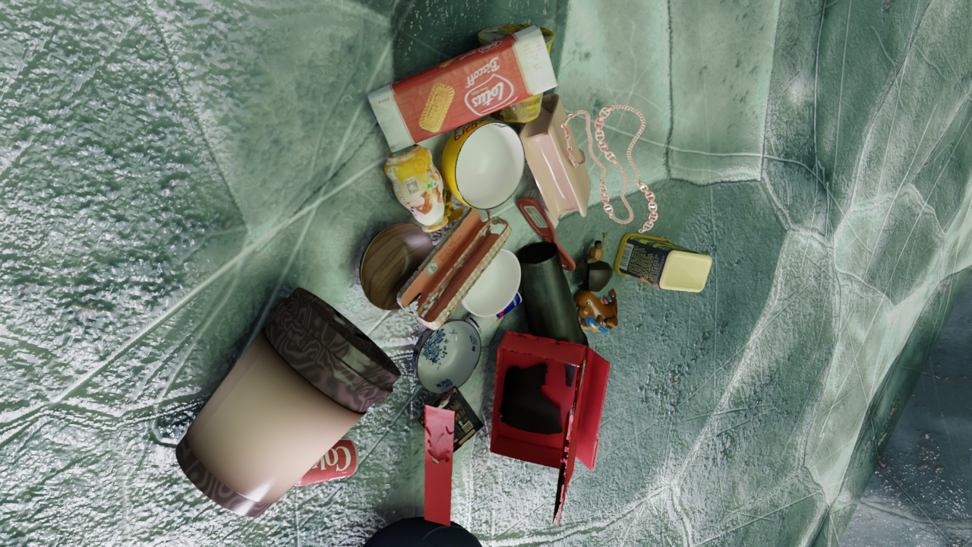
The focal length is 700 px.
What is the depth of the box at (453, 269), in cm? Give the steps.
Edge pixels: (500, 217), (418, 320)
True size parallel to the image plane ≈ 17.7 cm
Size in pixels = √((500 - 418)² + (320 - 217)²) = 132 px
Depth = focal length × true size / size in pixels = 700 × 17.7 / 132 = 93.9 cm
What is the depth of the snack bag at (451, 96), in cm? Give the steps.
Edge pixels: (379, 125), (548, 54)
True size parallel to the image plane ≈ 22.3 cm
Size in pixels = √((548 - 379)² + (125 - 54)²) = 183 px
Depth = focal length × true size / size in pixels = 700 × 22.3 / 183 = 85.3 cm
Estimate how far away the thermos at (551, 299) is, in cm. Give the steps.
Edge pixels: (529, 243), (560, 340)
True size parallel to the image plane ≈ 16.1 cm
Size in pixels = √((560 - 529)² + (340 - 243)²) = 102 px
Depth = focal length × true size / size in pixels = 700 × 16.1 / 102 = 110.5 cm
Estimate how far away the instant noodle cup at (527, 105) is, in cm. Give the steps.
Edge pixels: (515, 23), (515, 123)
True size parallel to the image plane ≈ 13.1 cm
Size in pixels = 123 - 23 = 100 px
Depth = focal length × true size / size in pixels = 700 × 13.1 / 100 = 91.7 cm
